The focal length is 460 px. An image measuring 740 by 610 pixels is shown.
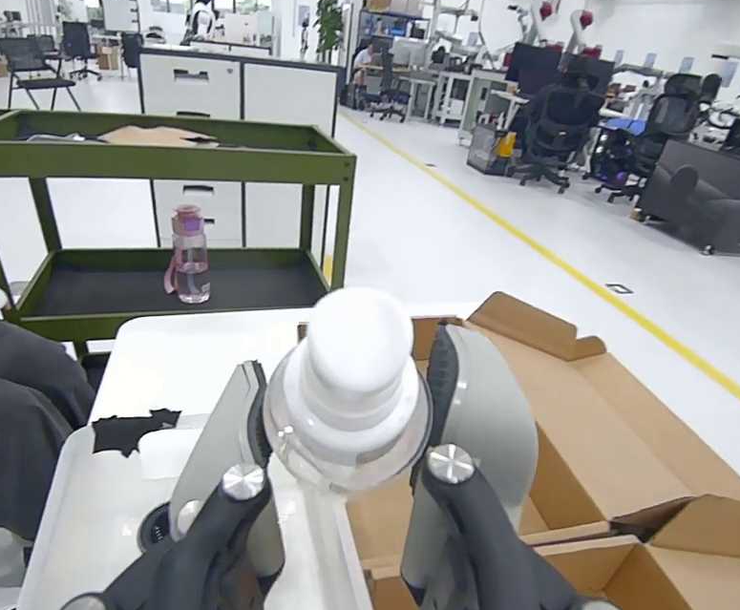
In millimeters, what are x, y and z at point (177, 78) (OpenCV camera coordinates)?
(-737, -855, 1795)

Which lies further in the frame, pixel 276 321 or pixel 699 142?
pixel 699 142

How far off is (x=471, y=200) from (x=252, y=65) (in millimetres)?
2209

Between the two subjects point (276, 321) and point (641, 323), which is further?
point (641, 323)

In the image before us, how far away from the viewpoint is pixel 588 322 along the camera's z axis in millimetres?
2090

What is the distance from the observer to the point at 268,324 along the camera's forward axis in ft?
2.212

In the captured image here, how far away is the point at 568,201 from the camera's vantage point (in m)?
4.046

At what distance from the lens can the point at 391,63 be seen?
6.178m

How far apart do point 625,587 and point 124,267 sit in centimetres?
122.7

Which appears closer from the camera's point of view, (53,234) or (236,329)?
(236,329)

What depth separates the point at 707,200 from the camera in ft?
10.569

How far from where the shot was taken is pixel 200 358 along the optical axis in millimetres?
594

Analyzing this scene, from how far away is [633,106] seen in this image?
184.61 inches

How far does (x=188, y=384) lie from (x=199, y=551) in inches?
20.51

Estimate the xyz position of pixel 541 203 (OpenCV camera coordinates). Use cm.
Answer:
(140.0, -83.3, 387.1)

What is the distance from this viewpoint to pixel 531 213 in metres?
3.581

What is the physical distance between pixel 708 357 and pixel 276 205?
2.014 metres
